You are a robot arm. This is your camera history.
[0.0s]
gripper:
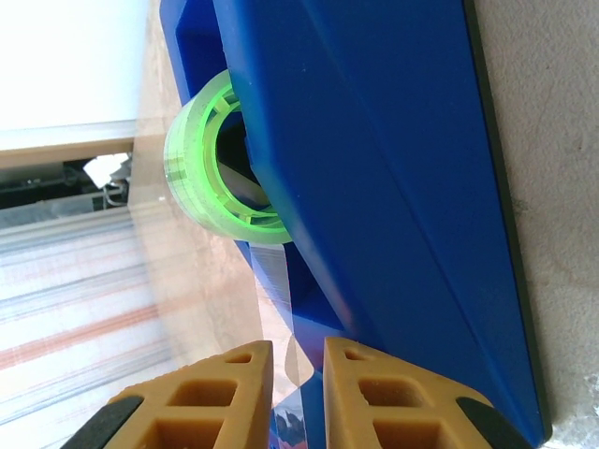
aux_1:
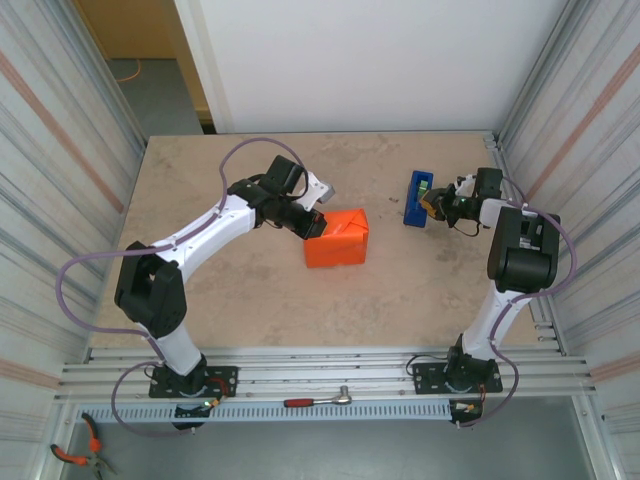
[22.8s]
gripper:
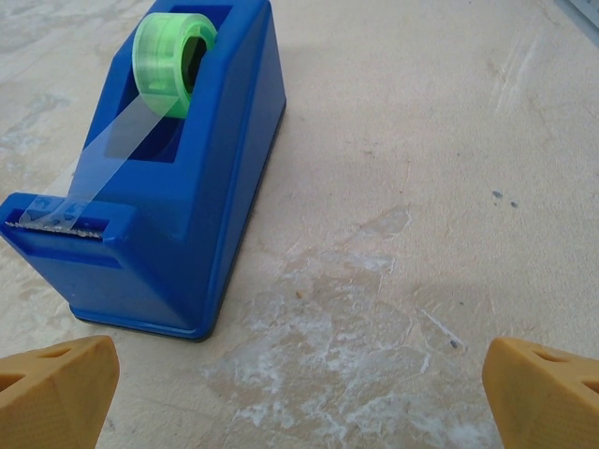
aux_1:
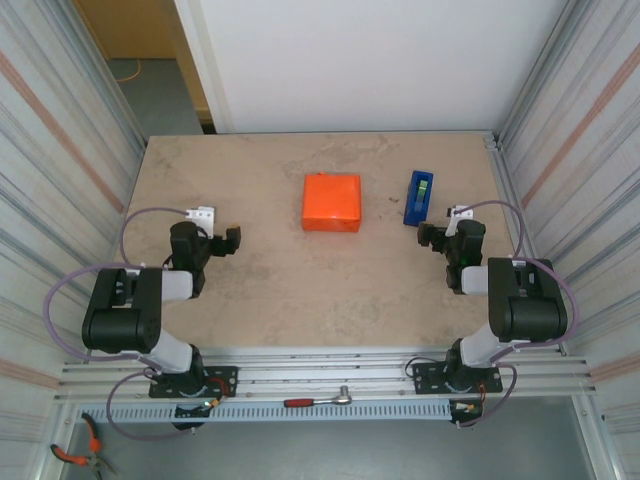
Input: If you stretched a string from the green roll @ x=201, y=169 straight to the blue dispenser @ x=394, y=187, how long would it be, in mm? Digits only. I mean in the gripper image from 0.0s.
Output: 42
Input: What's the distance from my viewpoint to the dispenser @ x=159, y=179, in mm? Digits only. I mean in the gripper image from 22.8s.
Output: 132
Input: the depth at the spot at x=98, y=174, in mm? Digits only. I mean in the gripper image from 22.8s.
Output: 129
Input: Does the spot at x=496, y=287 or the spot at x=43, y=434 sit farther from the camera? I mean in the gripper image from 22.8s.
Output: spot at x=496, y=287
